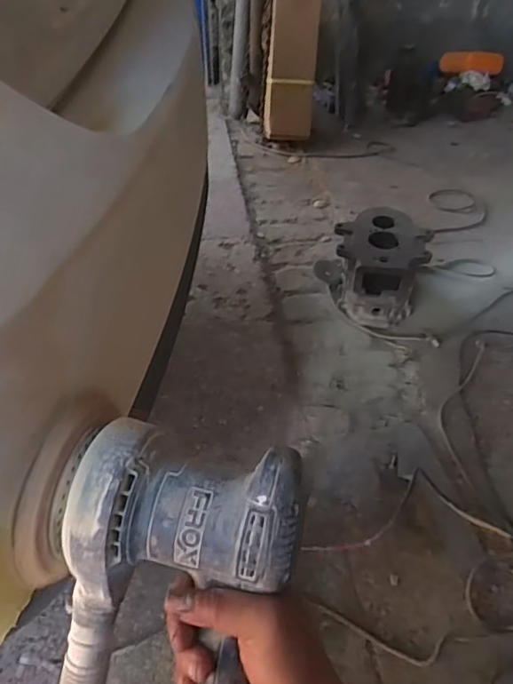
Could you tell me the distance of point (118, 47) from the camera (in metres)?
0.66

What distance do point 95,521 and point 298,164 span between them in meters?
1.89

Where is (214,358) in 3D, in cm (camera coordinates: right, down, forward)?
(-9.9, 3.9, 127.2)

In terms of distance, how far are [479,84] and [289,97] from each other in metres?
1.05

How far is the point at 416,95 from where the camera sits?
2.29 m

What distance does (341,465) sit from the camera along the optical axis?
3.531 ft

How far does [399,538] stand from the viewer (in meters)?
0.95

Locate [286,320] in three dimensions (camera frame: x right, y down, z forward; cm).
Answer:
(7.7, -5.6, 139.6)

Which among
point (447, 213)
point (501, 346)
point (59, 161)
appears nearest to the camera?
point (59, 161)

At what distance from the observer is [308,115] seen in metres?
2.01

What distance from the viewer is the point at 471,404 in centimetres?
118.9

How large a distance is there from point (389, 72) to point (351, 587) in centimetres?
231.6

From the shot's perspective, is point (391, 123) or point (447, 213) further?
point (391, 123)

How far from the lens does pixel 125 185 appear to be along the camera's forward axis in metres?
0.46

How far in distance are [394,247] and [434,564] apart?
735mm

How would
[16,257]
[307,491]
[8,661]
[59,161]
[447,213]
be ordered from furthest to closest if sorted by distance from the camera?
[447,213], [307,491], [8,661], [59,161], [16,257]

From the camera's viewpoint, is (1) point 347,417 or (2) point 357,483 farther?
(1) point 347,417

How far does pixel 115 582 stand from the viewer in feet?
1.26

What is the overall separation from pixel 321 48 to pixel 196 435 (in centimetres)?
205.6

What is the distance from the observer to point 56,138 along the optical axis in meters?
0.40

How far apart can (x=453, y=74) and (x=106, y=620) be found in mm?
2750

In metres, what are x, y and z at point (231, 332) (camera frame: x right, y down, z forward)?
(-0.063, -0.023, 1.340)

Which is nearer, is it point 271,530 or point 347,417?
point 271,530
